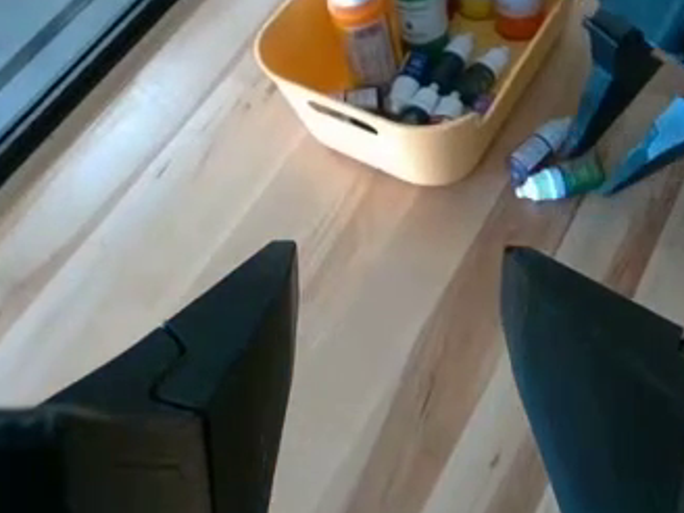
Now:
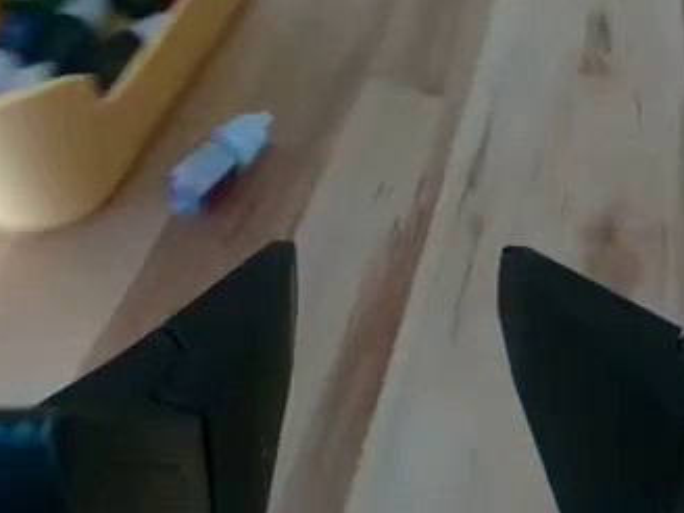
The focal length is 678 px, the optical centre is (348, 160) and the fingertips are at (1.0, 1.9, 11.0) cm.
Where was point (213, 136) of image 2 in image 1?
[536, 132]
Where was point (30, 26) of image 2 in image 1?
[425, 60]
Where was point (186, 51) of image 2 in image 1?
[522, 80]
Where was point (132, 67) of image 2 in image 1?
[495, 99]
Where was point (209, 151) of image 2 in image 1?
[534, 142]
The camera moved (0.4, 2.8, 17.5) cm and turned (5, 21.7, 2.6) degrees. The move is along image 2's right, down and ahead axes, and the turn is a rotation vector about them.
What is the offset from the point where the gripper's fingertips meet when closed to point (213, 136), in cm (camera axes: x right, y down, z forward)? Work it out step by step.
Same point in image 1: (536, 132)
Lens distortion: small
With the camera's turn undone = (536, 132) rotated by (-5, -21.7, -2.6) degrees = (274, 189)
Disparity in x = 274 − 213 = 61 px
Pixels from centre = 274 − 348 = -74 px
Depth = (focal length × move right − pixels from centre × move ahead) ÷ disparity = (678 × 0.4 − (-74) × 17.5) ÷ 61 = (271.2 − (-1295)) ÷ 61 = 1566.2 ÷ 61 = 25.7 cm
Right of the camera = (x − centre x) × depth ÷ focal length = (213 − 348) × 25.7 ÷ 678 = -5.1 cm
Down from the camera = (y − centre y) × depth ÷ focal length = (136 − 160) × 25.7 ÷ 678 = -0.9 cm
Offset = (right, down, depth) − fingertips = (-5.1, -0.9, 25.7) − (1.0, 1.9, 11.0) = (-6.1, -2.8, 14.7) cm
Would the fingertips close on that exact spot? no
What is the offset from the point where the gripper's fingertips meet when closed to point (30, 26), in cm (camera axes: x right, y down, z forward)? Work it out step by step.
Same point in image 1: (425, 60)
Lens distortion: small
With the camera's turn undone = (425, 60) rotated by (-5, -21.7, -2.6) degrees = (160, 121)
Disparity in x = 160 − 30 = 130 px
Pixels from centre = 160 − 348 = -188 px
Depth = (focal length × move right − pixels from centre × move ahead) ÷ disparity = (678 × 0.4 − (-188) × 17.5) ÷ 130 = (271.2 − (-3290)) ÷ 130 = 3561.2 ÷ 130 = 27.4 cm
Right of the camera ≈ -13.0 cm
Down from the camera ≈ -5.5 cm
Offset = (right, down, depth) − fingertips = (-13.0, -5.5, 27.4) − (1.0, 1.9, 11.0) = (-14.0, -7.4, 16.4) cm
Would the fingertips close on that exact spot? no
